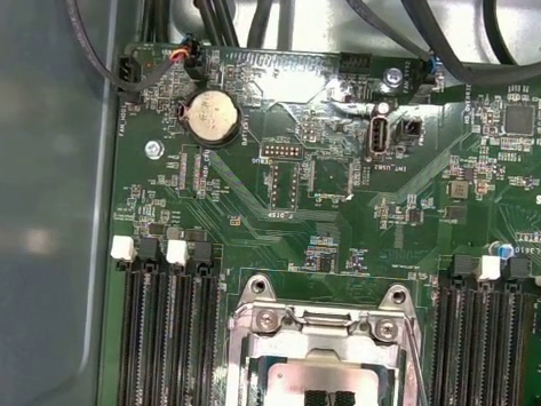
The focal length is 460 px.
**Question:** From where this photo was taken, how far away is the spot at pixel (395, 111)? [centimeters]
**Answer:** 18.2 centimeters

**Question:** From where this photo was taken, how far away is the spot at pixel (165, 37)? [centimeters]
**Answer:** 20.8 centimeters

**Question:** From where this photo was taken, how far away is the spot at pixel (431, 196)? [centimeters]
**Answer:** 17.8 centimeters

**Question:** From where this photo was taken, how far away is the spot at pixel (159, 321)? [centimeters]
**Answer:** 18.1 centimeters

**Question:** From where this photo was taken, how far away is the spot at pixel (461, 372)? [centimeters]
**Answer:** 16.9 centimeters

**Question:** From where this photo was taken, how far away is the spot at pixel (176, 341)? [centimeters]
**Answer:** 18.0 centimeters

